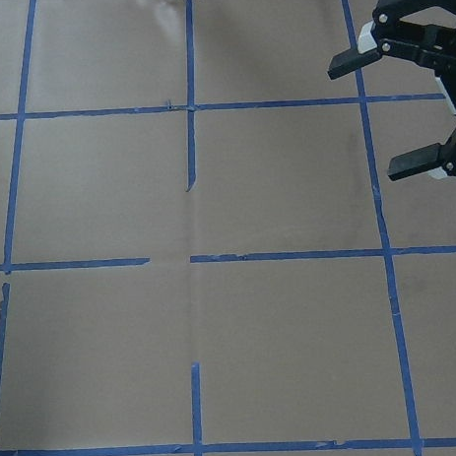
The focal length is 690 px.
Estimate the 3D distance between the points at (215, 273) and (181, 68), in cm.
33.3
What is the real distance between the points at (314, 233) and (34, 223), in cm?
36.9
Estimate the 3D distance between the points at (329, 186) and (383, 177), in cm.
7.4
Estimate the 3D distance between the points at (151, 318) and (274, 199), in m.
0.230
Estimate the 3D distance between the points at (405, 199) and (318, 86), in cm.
21.2
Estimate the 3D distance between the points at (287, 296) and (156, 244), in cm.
18.2
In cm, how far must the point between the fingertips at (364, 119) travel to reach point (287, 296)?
39.2
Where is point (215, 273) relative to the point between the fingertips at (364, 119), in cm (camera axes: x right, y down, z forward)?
-8.7, 11.1, 38.0
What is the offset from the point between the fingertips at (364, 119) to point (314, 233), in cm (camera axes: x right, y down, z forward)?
4.3, 6.1, 39.9
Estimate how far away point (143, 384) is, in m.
0.820
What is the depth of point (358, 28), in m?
1.027
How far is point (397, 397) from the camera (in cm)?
79.8
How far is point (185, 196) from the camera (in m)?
0.921
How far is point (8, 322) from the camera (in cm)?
86.3
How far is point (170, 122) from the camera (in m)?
0.979
